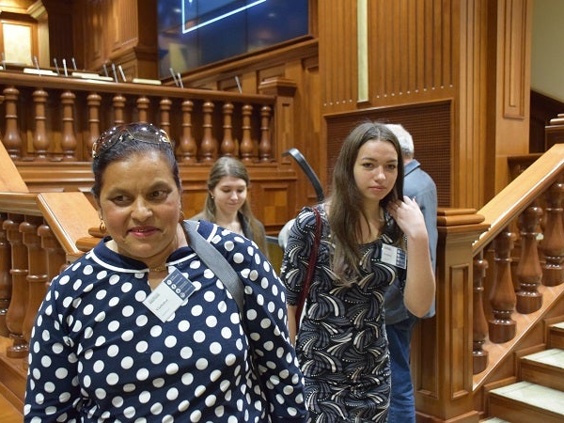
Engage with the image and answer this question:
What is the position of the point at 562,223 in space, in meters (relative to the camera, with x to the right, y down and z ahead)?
(1.60, 0.07, 3.51)

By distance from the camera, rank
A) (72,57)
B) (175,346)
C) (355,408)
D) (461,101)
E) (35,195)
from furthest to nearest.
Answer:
(72,57) > (461,101) > (35,195) > (355,408) > (175,346)

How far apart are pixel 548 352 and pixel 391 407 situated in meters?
1.30

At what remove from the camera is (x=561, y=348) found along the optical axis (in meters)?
3.25

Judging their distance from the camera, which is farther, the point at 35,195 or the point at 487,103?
the point at 487,103

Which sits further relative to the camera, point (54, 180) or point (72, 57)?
point (72, 57)

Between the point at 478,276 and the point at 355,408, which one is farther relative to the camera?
the point at 478,276

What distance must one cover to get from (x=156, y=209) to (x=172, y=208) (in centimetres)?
4

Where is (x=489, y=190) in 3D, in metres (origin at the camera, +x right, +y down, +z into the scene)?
(1.42, -0.14, 4.20)

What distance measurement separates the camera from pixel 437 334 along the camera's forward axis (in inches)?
102

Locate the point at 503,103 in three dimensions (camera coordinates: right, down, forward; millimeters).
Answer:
(1530, -744, 4245)

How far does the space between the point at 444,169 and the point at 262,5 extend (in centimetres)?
284

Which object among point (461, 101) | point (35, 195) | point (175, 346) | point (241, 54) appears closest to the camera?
point (175, 346)

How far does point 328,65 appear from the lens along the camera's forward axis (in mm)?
5075

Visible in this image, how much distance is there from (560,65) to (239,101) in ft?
9.15

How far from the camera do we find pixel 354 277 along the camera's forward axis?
1.77 meters

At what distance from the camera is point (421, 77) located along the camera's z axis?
14.3 ft

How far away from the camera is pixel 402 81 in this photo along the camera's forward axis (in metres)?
4.48

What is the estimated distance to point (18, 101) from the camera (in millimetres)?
4334

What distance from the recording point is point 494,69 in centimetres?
422

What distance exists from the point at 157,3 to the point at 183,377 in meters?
7.90

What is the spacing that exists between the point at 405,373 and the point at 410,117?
8.23 ft

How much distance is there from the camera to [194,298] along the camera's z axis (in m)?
1.15
